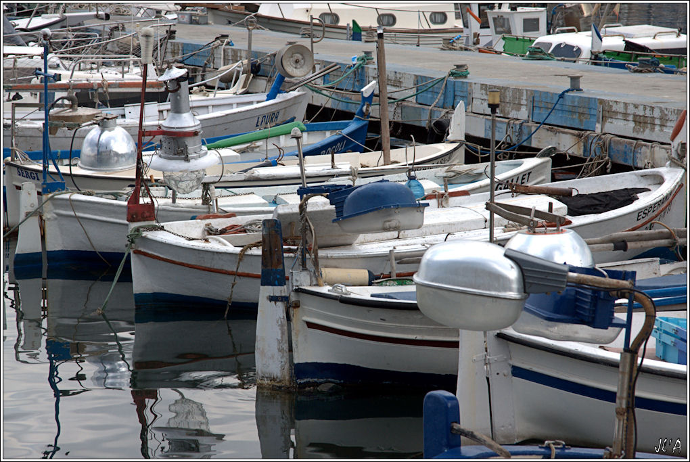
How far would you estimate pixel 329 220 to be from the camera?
48.5 ft

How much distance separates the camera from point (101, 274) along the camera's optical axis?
66.5ft

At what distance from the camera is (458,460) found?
23.1 ft

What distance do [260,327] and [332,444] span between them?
1.32m

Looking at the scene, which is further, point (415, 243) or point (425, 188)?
point (425, 188)

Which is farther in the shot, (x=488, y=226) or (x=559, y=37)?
(x=559, y=37)

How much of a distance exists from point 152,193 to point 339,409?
8668 millimetres

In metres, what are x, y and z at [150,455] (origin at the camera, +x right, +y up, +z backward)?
(-1.33, -1.54, -11.28)

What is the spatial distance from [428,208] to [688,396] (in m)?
10.9

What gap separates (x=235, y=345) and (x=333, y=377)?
2.74 metres

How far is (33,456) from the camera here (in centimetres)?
1136

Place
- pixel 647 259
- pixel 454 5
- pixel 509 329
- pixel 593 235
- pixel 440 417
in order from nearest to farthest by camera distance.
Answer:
1. pixel 440 417
2. pixel 509 329
3. pixel 647 259
4. pixel 593 235
5. pixel 454 5

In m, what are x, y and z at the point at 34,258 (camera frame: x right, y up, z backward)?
(-3.91, -0.35, -20.69)

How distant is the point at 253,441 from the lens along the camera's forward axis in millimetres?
11719

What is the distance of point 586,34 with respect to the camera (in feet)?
165

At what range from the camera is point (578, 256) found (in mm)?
7129

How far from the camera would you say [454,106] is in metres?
30.3

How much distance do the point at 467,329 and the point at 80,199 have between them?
43.9 ft

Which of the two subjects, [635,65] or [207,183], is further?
[635,65]

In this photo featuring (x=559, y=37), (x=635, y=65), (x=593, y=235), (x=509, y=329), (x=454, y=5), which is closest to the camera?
(x=509, y=329)

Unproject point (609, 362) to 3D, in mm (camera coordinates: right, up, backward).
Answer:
(1566, -780, -9734)

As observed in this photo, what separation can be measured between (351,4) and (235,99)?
22.8m

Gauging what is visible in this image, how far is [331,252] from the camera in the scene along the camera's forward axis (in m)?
15.4
